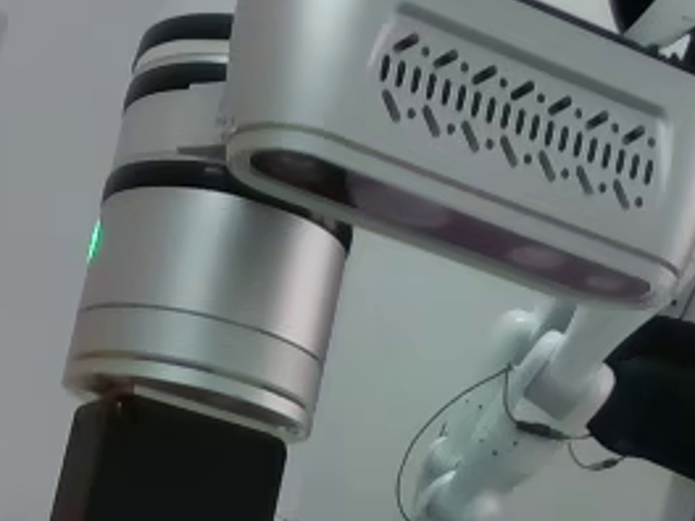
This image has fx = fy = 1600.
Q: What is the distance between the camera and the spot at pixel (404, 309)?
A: 243.0 centimeters.
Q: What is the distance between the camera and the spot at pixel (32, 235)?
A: 77.1 centimeters.
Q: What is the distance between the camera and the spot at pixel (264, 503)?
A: 30.9 centimeters.
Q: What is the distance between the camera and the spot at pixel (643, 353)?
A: 194.7 centimeters.
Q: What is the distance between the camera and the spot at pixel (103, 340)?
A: 30.3 centimeters.
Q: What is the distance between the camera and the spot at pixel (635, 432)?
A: 194.6 centimeters.
